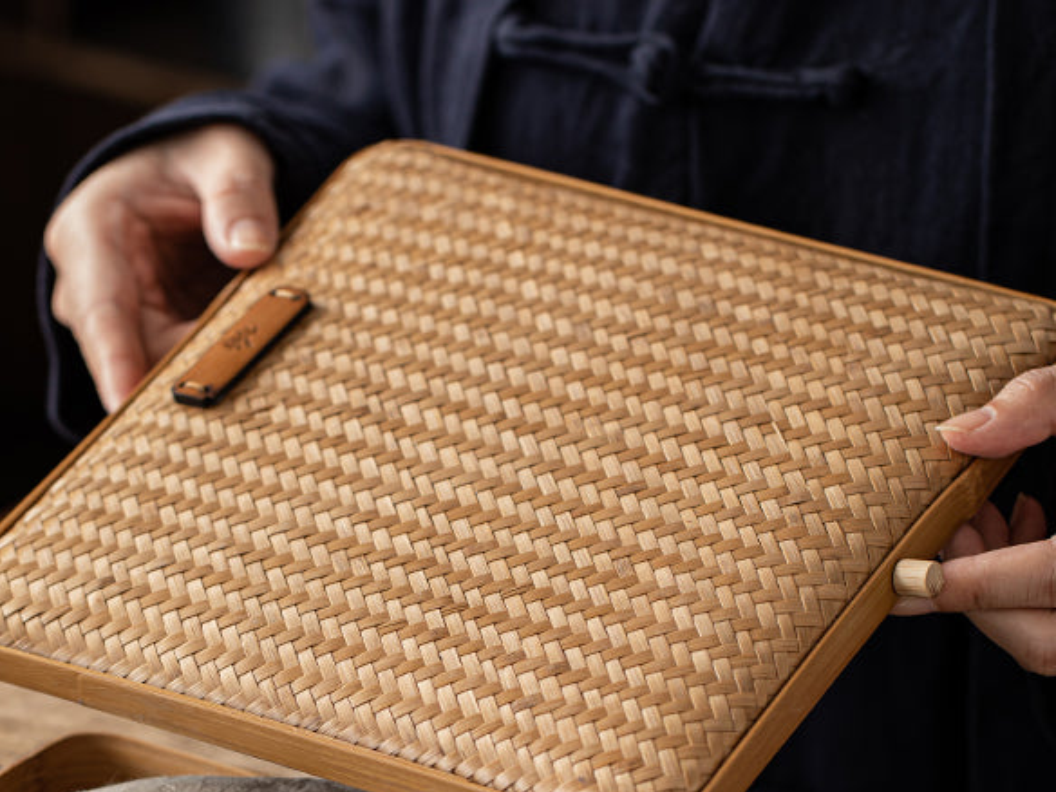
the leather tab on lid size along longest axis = 5 cm
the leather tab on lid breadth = 1 cm
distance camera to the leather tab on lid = 81 cm
